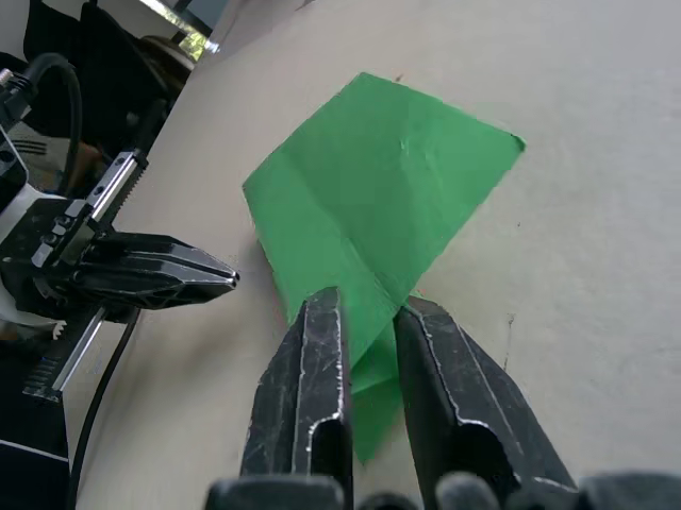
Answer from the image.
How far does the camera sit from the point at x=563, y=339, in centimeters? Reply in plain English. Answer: From where the picture was taken, the point at x=563, y=339 is about 9.2 cm away.
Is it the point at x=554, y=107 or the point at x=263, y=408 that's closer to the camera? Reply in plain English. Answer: The nearer to the camera, of the point at x=554, y=107 and the point at x=263, y=408, is the point at x=263, y=408.
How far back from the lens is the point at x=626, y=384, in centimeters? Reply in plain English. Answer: The distance between the lens and the point at x=626, y=384 is 8.0 cm.
